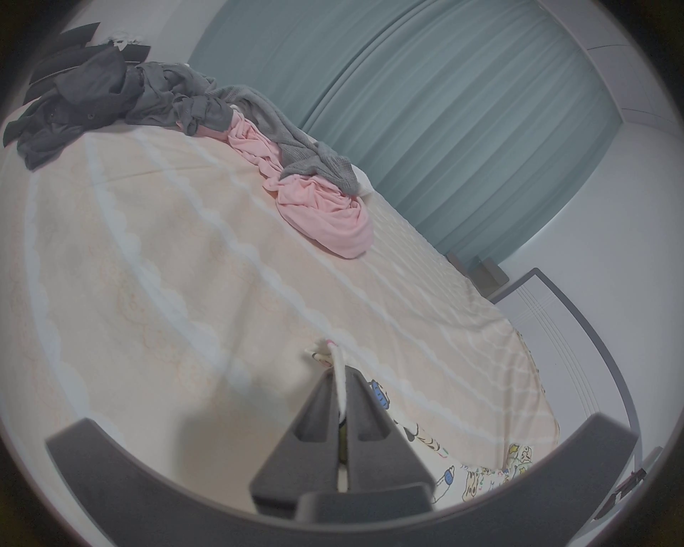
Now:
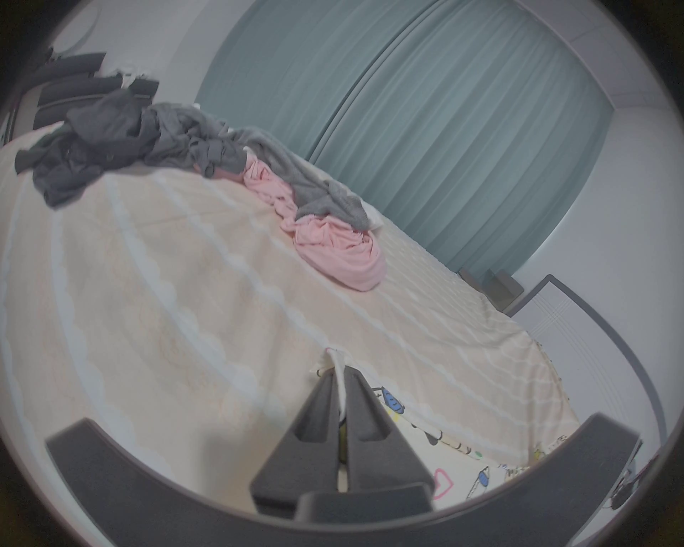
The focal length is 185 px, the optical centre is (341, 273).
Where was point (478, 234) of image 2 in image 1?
[469, 219]
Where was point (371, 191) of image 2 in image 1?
[364, 165]
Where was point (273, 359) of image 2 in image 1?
[240, 320]
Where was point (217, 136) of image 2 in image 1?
[203, 93]
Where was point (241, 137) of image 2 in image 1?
[228, 95]
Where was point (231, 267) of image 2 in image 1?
[203, 221]
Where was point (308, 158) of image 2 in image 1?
[301, 127]
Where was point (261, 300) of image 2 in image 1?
[233, 256]
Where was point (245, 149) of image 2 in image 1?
[232, 106]
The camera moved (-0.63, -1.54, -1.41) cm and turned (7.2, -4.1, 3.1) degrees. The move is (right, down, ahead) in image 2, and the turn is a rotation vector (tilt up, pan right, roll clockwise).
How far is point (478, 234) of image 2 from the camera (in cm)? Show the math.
Match in image 1: (469, 219)
Lens distortion: too large to triangulate
Depth by eye ≈ 112.0 cm
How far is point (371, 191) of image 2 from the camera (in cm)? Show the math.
Match in image 1: (364, 165)
Lens distortion: too large to triangulate
Depth by eye ≈ 116.3 cm
